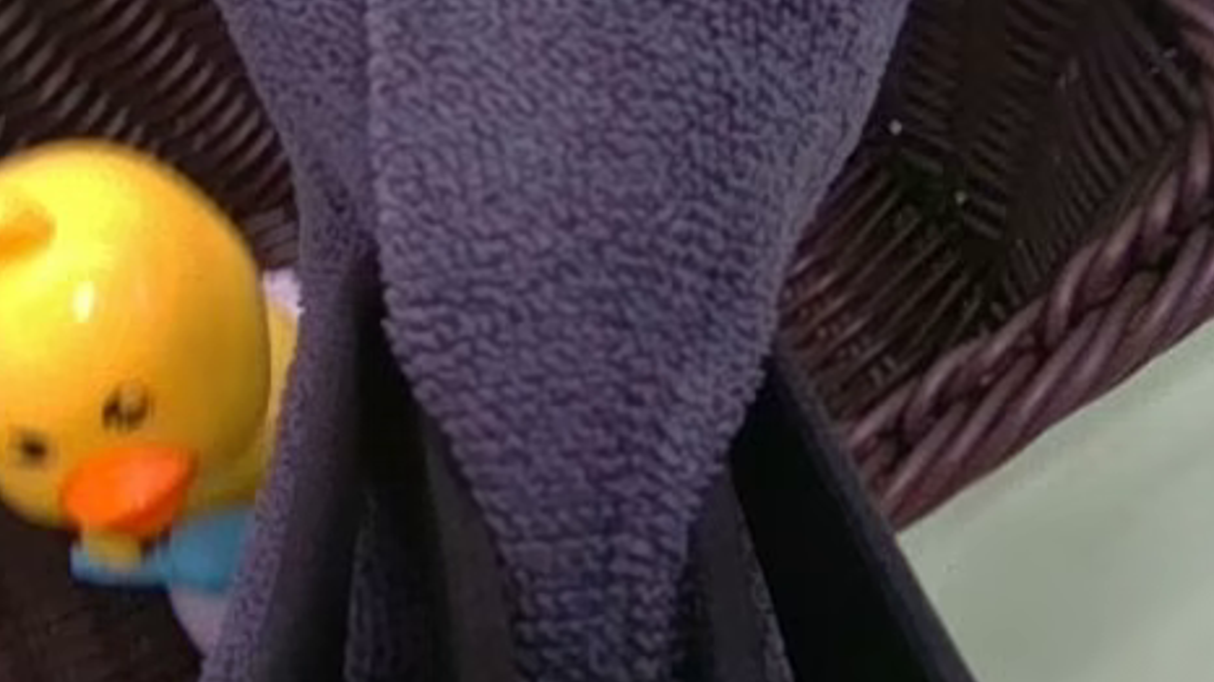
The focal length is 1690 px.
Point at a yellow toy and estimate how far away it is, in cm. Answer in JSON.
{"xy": [102, 326], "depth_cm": 24.7}
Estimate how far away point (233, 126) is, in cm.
37.0
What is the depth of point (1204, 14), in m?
0.224
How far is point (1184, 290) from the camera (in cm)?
21.1
